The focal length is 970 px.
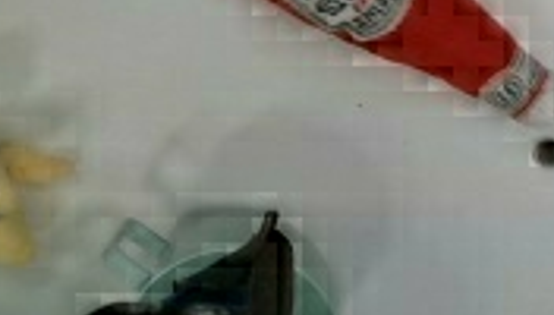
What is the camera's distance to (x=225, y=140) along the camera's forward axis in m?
0.545

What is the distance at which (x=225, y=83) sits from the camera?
1.781 feet

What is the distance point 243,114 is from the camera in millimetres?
544

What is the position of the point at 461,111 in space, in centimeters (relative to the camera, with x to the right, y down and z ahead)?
(10.4, -2.6, 54.1)

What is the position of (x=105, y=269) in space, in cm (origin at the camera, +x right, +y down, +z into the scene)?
(-9.4, 6.1, 54.6)

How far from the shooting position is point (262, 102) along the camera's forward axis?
54.4cm

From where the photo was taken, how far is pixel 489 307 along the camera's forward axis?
54.1 centimetres

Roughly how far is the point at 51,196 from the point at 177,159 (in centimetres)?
7.3

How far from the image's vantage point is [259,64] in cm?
54.2

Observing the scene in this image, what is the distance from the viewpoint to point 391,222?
1.784 feet

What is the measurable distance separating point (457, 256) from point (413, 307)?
3.7 centimetres

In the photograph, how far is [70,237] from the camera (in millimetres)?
547

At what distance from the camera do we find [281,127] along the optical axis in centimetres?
54.5

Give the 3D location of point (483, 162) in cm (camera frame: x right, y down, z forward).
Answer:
(11.6, 0.3, 54.4)
